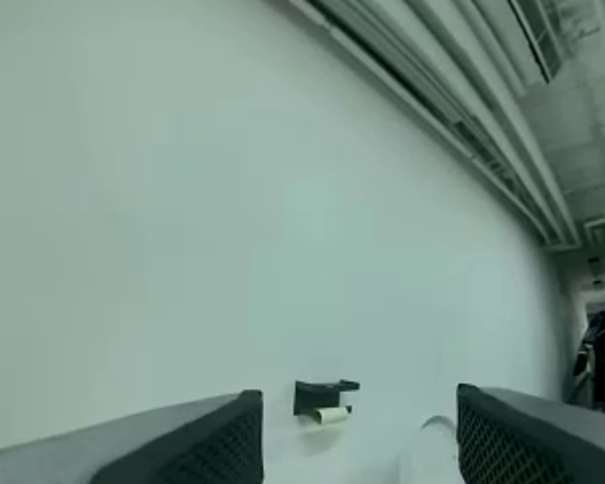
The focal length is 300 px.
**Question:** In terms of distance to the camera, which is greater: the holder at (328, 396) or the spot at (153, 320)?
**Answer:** holder at (328, 396)

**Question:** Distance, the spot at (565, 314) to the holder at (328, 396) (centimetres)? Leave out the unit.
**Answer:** 494.2

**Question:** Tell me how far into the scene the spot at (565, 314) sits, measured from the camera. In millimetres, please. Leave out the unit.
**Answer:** 3621

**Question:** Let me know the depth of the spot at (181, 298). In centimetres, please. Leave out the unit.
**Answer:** 72.6

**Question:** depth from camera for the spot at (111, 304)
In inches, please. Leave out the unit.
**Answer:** 24.9

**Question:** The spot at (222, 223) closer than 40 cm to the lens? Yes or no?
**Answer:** No.

